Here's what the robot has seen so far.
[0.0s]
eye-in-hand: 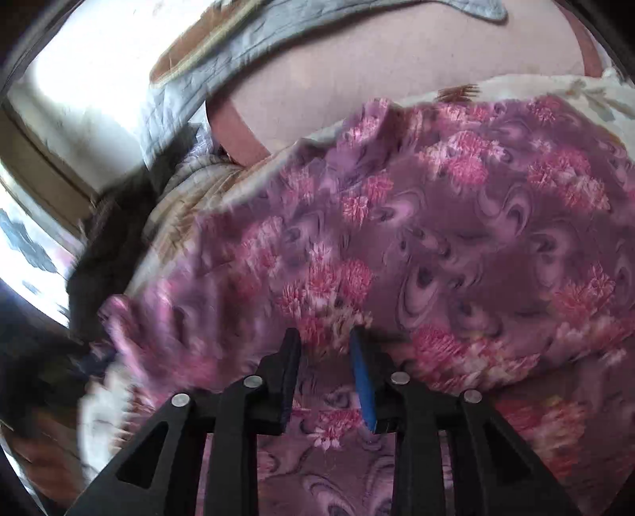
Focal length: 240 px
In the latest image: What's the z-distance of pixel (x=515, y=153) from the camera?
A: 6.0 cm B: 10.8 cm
B: 10.8 cm
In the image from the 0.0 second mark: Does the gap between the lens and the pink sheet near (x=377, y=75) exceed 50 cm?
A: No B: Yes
A: No
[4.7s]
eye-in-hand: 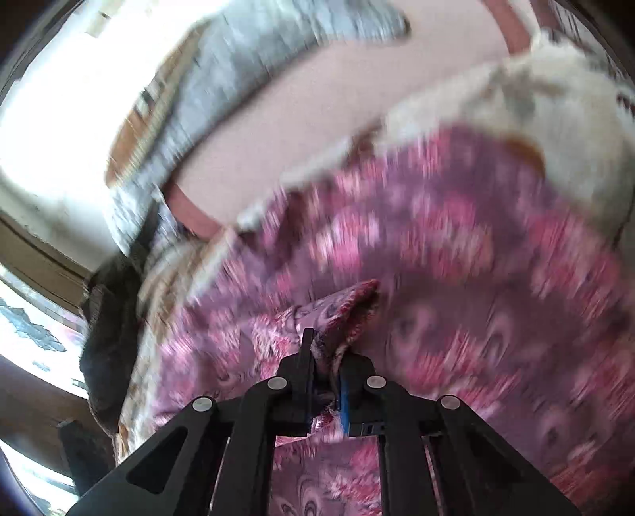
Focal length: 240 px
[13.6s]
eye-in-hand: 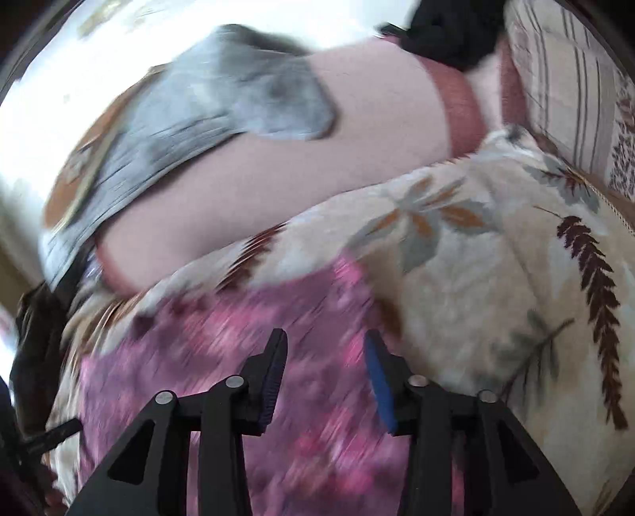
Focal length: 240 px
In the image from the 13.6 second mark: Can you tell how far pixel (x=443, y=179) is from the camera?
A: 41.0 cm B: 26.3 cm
B: 26.3 cm
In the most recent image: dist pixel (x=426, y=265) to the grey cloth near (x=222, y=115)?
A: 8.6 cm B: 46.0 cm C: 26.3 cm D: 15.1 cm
C: 26.3 cm
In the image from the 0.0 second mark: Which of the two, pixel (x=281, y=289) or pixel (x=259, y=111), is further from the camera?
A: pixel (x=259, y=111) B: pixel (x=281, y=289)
A: pixel (x=259, y=111)
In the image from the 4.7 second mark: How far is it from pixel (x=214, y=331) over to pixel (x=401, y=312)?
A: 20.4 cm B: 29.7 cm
A: 20.4 cm
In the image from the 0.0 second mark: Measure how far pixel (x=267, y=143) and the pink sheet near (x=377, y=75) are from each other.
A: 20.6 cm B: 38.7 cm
A: 20.6 cm
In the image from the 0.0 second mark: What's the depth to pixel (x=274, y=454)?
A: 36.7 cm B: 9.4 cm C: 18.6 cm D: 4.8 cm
B: 9.4 cm
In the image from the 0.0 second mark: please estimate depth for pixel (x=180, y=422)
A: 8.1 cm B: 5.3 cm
B: 5.3 cm
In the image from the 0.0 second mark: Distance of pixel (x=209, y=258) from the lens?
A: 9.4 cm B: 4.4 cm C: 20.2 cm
C: 20.2 cm
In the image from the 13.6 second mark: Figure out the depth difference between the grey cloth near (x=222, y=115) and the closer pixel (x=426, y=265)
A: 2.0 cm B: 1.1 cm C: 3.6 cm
C: 3.6 cm
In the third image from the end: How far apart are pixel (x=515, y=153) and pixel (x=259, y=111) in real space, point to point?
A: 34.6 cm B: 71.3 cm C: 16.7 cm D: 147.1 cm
A: 34.6 cm
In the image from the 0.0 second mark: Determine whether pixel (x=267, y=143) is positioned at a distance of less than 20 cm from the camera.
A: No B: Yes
A: No
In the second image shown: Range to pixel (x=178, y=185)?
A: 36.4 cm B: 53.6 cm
A: 36.4 cm
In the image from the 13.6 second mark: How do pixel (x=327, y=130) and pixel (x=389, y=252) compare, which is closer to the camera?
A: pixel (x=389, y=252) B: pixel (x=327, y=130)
A: pixel (x=389, y=252)
